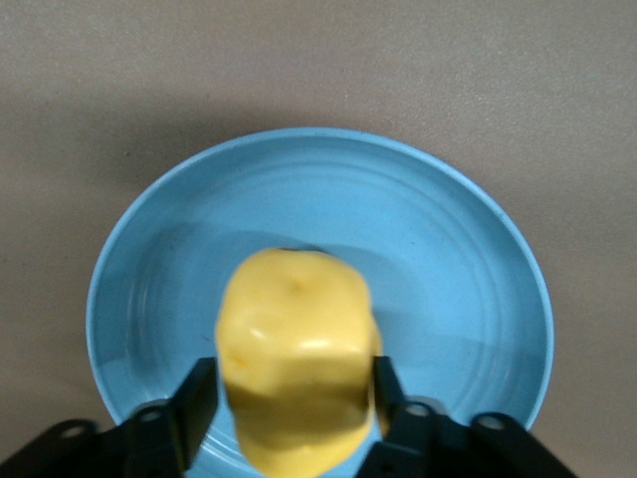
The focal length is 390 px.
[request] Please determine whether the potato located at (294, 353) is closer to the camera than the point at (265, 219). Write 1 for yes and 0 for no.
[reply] 1
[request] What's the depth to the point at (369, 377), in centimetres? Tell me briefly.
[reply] The point at (369, 377) is at a depth of 14.7 centimeters.
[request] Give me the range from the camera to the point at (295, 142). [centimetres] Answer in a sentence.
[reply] Along the camera's viewing axis, the point at (295, 142) is 14.8 centimeters out.
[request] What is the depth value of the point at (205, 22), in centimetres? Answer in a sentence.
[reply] From the viewpoint of this photo, the point at (205, 22) is 15.2 centimeters away.
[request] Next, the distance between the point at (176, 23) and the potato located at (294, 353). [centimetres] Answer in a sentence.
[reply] The 3D distance between the point at (176, 23) and the potato located at (294, 353) comes to 13.7 centimeters.
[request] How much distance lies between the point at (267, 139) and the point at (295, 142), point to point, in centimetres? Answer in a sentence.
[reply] The vector from the point at (267, 139) to the point at (295, 142) has a length of 1.1 centimeters.
